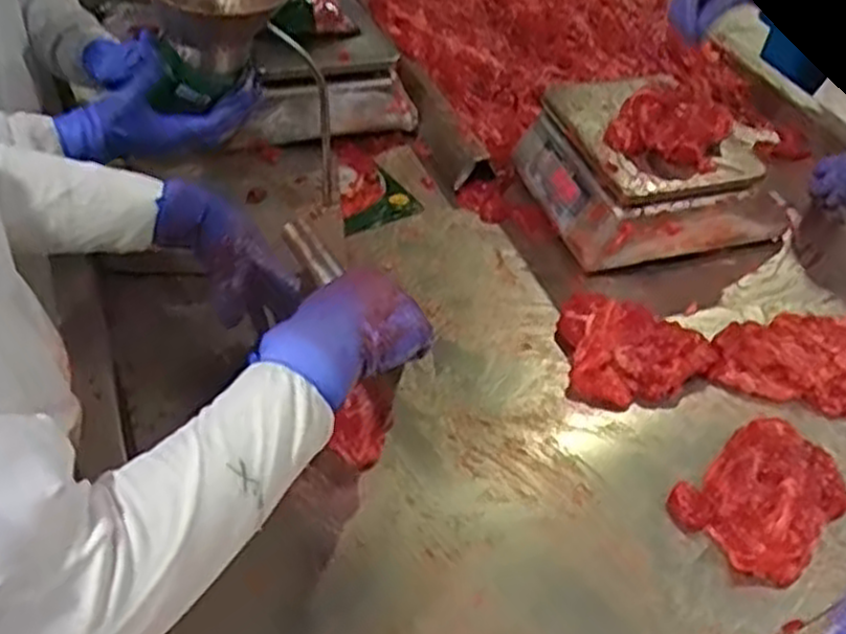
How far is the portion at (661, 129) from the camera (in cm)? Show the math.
Endpoints: (606, 129), (713, 167)
Actual size ≈ 12.9 cm
Size in the image = √((713 − 606)² + (167 − 129)²) = 114 px
Focal length ≈ 830 px
Depth = focal length × actual size ÷ size in the image = 830 × 12.9 ÷ 114 = 93.9 cm
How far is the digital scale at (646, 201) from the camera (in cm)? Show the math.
Endpoints: (516, 169), (765, 169)
Actual size ≈ 30.2 cm
Size in the image = 765 − 516 = 249 px
Depth = focal length × actual size ÷ size in the image = 830 × 30.2 ÷ 249 = 100.7 cm
